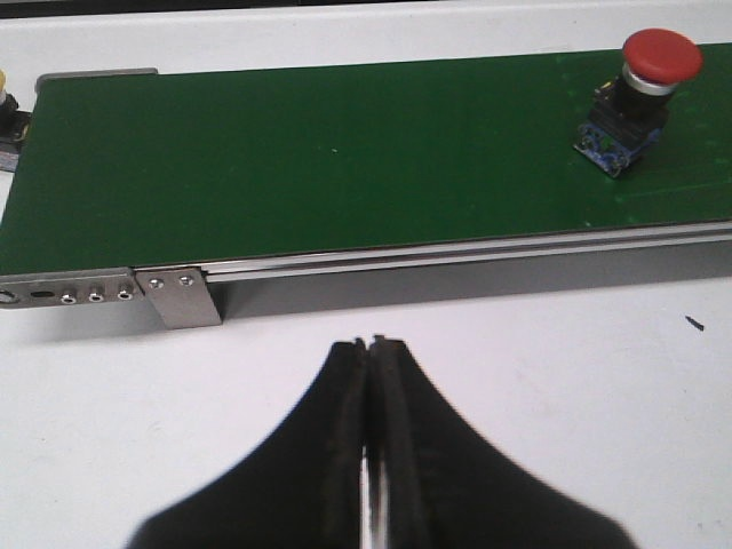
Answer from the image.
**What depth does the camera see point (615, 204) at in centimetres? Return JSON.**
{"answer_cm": 32.4}

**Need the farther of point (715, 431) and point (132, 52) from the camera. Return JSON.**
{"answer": "point (132, 52)"}

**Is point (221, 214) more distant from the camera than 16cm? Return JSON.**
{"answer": true}

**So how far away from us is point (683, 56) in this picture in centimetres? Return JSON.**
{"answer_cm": 28.5}

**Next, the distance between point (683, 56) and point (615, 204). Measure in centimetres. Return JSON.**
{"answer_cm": 8.3}

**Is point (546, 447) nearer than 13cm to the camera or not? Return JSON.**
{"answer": false}

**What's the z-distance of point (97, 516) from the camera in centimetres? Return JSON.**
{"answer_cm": 29.3}

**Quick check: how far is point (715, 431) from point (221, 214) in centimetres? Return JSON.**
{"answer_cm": 30.9}

